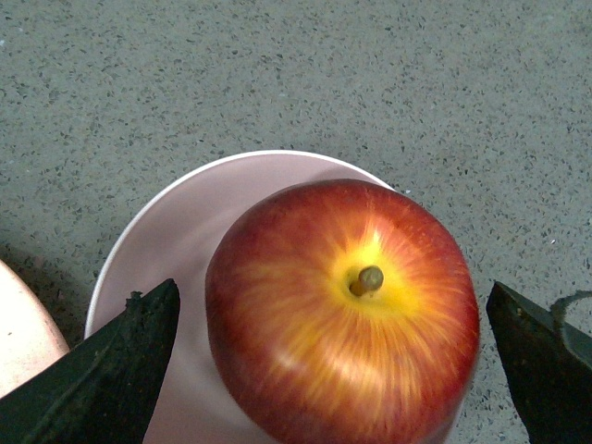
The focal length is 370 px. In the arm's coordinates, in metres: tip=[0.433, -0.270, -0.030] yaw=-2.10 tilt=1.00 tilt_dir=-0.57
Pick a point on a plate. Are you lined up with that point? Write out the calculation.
Plate: pixel (171, 240)
Going straight down, the gripper lands at: (332, 294)
Gap right in the picture ~ -0.051 m
Gap up in the picture ~ 0.024 m
Picture right, in the arm's axes = (cos(yaw), sin(yaw)) = (cos(-2.10), sin(-2.10)) = (-0.505, -0.863)
Picture up, in the arm's axes = (-sin(yaw), cos(yaw)) = (0.863, -0.505)
Move = gap right * picture right + gap up * picture up = -0.051 * (-0.505, -0.863) + 0.024 * (0.863, -0.505) = (0.046, 0.032) m
Target = tip + move = (0.433, -0.270) + (0.046, 0.032) = (0.479, -0.238) m
Length of the move = sqrt(0.046**2 + 0.032**2) = 0.056 m
Lined up (within 0.02 m)? 0.056 >= 0.02, so no
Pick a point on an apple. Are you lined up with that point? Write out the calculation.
Apple: pixel (342, 312)
Going straight down, the gripper lands at: (332, 294)
Gap right in the picture ~ -0.001 m
Gap up in the picture ~ -0.010 m
Picture right, in the arm's axes = (cos(yaw), sin(yaw)) = (cos(-2.10), sin(-2.10)) = (-0.505, -0.863)
Picture up, in the arm's axes = (-sin(yaw), cos(yaw)) = (0.863, -0.505)
Move = gap right * picture right + gap up * picture up = -0.001 * (-0.505, -0.863) + (-0.010) * (0.863, -0.505) = (-0.008, 0.006) m
Target = tip + move = (0.433, -0.270) + (-0.008, 0.006) = (0.425, -0.264) m
Length of the move = sqrt((-0.008)**2 + 0.006**2) = 0.010 m
Lined up (within 0.02 m)? 0.010 < 0.02, so yes
